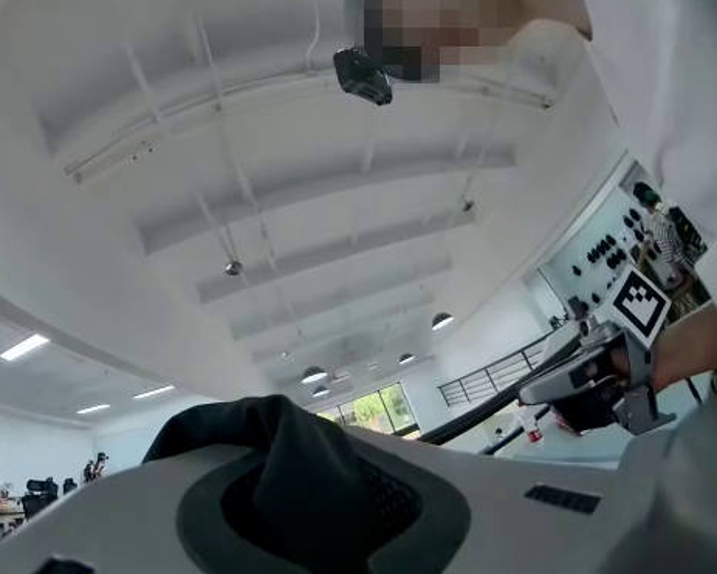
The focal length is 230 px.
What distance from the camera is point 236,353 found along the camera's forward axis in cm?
417.6

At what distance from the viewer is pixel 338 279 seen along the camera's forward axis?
4.36m

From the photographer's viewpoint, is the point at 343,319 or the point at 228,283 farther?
the point at 343,319

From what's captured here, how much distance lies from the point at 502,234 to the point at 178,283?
18.360 feet

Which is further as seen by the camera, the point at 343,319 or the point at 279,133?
the point at 343,319

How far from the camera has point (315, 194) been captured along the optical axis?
2564mm

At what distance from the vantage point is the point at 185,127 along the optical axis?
4.267ft

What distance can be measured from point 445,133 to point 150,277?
12.931 ft

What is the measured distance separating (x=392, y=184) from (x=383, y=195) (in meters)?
0.24

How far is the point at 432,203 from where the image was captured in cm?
380.7

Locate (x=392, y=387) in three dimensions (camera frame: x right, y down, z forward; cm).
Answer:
(113.5, 308.4, 694.4)

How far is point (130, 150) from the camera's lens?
115.2cm

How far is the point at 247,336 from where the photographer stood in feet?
13.95

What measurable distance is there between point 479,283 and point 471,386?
118.26 inches

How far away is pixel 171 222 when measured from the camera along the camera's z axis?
203.2cm

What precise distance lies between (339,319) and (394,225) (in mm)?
2472

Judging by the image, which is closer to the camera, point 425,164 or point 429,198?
point 425,164

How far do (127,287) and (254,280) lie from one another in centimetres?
185.4

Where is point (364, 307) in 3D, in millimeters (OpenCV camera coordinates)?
(147, 454, 5354)

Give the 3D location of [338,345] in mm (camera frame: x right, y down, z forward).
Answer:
(-512, 1575, 6130)

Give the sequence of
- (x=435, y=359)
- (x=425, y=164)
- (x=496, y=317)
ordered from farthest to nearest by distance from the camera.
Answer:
(x=435, y=359) → (x=496, y=317) → (x=425, y=164)

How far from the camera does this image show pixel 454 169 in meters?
3.17

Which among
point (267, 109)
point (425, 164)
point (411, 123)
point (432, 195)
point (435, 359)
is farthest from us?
point (435, 359)
